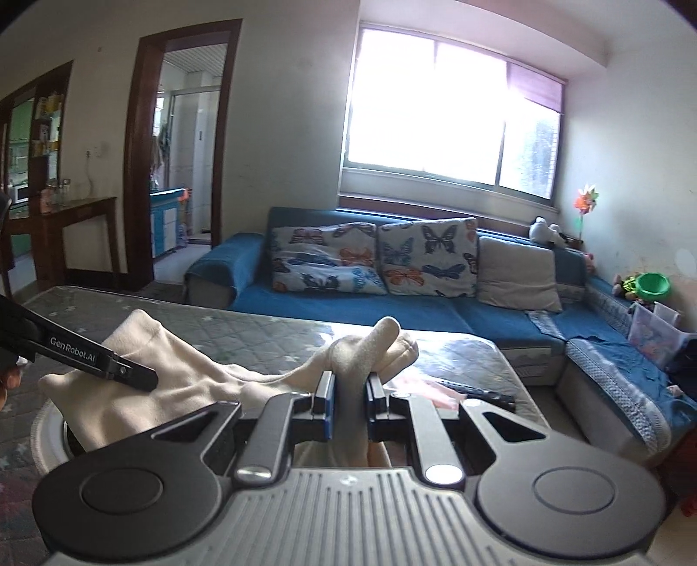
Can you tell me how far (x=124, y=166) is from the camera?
1.847 meters

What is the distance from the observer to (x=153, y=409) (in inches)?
8.00

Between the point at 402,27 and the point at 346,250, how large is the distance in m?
2.132

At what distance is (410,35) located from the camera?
6.834 ft

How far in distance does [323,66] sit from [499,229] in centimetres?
179.7

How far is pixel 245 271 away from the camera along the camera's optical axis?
4.935ft

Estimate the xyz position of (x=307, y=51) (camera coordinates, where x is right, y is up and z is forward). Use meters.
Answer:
(-0.268, 1.616, 1.610)

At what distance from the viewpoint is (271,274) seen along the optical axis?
177.3 cm

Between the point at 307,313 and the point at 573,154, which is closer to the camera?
the point at 307,313

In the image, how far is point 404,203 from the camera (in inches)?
88.79

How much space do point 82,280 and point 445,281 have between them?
2.934 metres

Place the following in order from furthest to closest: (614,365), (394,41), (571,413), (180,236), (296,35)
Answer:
(180,236), (394,41), (296,35), (571,413), (614,365)

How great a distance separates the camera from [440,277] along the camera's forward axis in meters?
1.866

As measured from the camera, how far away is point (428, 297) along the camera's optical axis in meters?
1.784

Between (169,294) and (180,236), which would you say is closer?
(169,294)

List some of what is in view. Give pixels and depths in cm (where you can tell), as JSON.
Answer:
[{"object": "bright window", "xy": [448, 126]}, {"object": "blue fabric corner sofa", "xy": [348, 305], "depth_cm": 156.5}]

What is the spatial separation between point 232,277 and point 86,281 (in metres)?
1.959

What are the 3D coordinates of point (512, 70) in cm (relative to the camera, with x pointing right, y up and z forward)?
(152.5, 215.5, 214.0)
